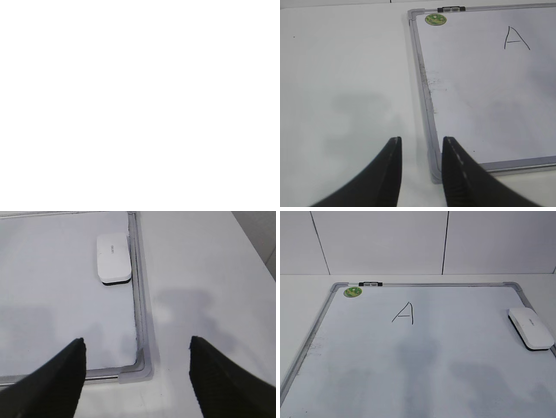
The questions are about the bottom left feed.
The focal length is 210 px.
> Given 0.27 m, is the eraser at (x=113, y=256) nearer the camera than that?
no
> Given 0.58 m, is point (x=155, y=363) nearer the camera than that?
yes
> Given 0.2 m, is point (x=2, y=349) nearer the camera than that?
no
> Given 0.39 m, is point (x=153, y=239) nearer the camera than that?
no
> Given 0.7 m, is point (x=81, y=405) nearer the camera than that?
yes
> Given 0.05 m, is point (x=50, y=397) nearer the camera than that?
no
